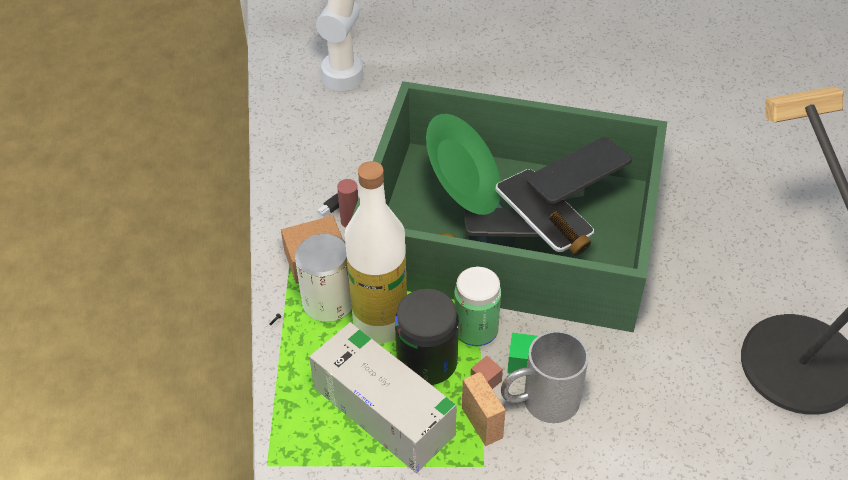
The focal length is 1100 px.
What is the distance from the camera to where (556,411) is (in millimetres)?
1396

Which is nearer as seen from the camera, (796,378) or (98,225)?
(796,378)

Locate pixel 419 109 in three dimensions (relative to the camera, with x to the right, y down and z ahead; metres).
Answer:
(-0.007, -0.201, 1.687)

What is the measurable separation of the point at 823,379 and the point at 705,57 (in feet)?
2.19

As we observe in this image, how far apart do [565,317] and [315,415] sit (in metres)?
0.37

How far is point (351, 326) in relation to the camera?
1427 mm

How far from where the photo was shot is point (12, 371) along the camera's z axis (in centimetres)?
243.7

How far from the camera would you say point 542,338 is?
138.8 cm

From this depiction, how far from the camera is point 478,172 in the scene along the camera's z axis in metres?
1.61

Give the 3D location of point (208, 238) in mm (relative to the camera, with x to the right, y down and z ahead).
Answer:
(-527, -4, 2684)

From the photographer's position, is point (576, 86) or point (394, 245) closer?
point (394, 245)

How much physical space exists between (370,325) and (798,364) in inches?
22.43

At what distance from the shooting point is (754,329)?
4.887 feet

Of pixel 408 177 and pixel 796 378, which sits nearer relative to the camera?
pixel 796 378

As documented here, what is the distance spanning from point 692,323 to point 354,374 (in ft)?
1.58

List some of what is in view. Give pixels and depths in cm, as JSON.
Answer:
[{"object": "plug", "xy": [329, 205], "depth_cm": 165.2}]

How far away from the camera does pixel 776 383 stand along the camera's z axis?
56.43 inches

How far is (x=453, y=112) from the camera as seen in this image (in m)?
1.68
